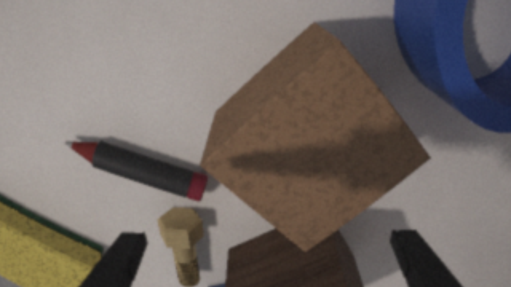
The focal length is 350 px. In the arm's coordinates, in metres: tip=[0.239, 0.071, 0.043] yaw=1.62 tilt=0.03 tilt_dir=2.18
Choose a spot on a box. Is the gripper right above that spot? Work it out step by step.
Box: pixel (310, 141)
Where the gripper would land: (265, 162)
Gap right in the image ~ 0.017 m
Gap up in the image ~ 0.008 m
Image right, in the arm's axes = (cos(yaw), sin(yaw)) = (cos(1.62), sin(1.62)) = (-0.049, 0.999)
Image up, in the arm's axes = (-sin(yaw), cos(yaw)) = (-0.999, -0.049)
Move = gap right * image right + gap up * image up = 0.017 * (-0.049, 0.999) + 0.008 * (-0.999, -0.049) = (-0.009, 0.017) m
Goal = tip + move = (0.239, 0.071) + (-0.009, 0.017) = (0.230, 0.088) m
Length of the move = sqrt((-0.009)**2 + 0.017**2) = 0.019 m
Lined up (within 0.02 m)? 0.019 < 0.02, so yes
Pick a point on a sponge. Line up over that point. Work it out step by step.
Sponge: pixel (31, 249)
Where the gripper would land: (265, 162)
Gap right in the image ~ -0.167 m
Gap up in the image ~ -0.090 m
Image right, in the arm's axes = (cos(yaw), sin(yaw)) = (cos(1.62), sin(1.62)) = (-0.049, 0.999)
Image up, in the arm's axes = (-sin(yaw), cos(yaw)) = (-0.999, -0.049)
Move = gap right * image right + gap up * image up = -0.167 * (-0.049, 0.999) + (-0.090) * (-0.999, -0.049) = (0.098, -0.162) m
Goal = tip + move = (0.239, 0.071) + (0.098, -0.162) = (0.337, -0.091) m
Length of the move = sqrt(0.098**2 + (-0.162)**2) = 0.189 m
Lined up before moving (within 0.02 m)? 0.189 >= 0.02, so no
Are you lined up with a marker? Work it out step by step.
Marker: pixel (142, 169)
Where the gripper would land: (265, 162)
Gap right in the image ~ -0.068 m
Gap up in the image ~ -0.030 m
Image right, in the arm's axes = (cos(yaw), sin(yaw)) = (cos(1.62), sin(1.62)) = (-0.049, 0.999)
Image up, in the arm's axes = (-sin(yaw), cos(yaw)) = (-0.999, -0.049)
Move = gap right * image right + gap up * image up = -0.068 * (-0.049, 0.999) + (-0.030) * (-0.999, -0.049) = (0.033, -0.066) m
Goal = tip + move = (0.239, 0.071) + (0.033, -0.066) = (0.272, 0.005) m
Length of the move = sqrt(0.033**2 + (-0.066)**2) = 0.074 m
Lined up (within 0.02 m)? 0.074 >= 0.02, so no
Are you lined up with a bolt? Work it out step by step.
Bolt: pixel (181, 238)
Where the gripper would land: (265, 162)
Gap right in the image ~ -0.050 m
Gap up in the image ~ -0.071 m
Image right, in the arm's axes = (cos(yaw), sin(yaw)) = (cos(1.62), sin(1.62)) = (-0.049, 0.999)
Image up, in the arm's axes = (-sin(yaw), cos(yaw)) = (-0.999, -0.049)
Move = gap right * image right + gap up * image up = -0.050 * (-0.049, 0.999) + (-0.071) * (-0.999, -0.049) = (0.073, -0.046) m
Goal = tip + move = (0.239, 0.071) + (0.073, -0.046) = (0.312, 0.025) m
Length of the move = sqrt(0.073**2 + (-0.046)**2) = 0.086 m
Lined up (within 0.02 m)? 0.086 >= 0.02, so no
